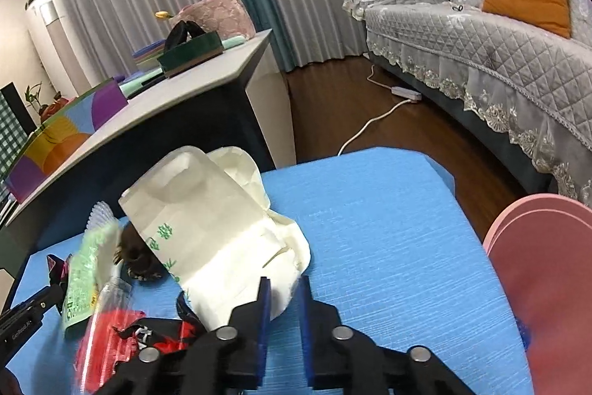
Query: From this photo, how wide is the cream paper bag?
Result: approx. 76 millimetres
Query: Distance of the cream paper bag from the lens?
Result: approx. 147 millimetres
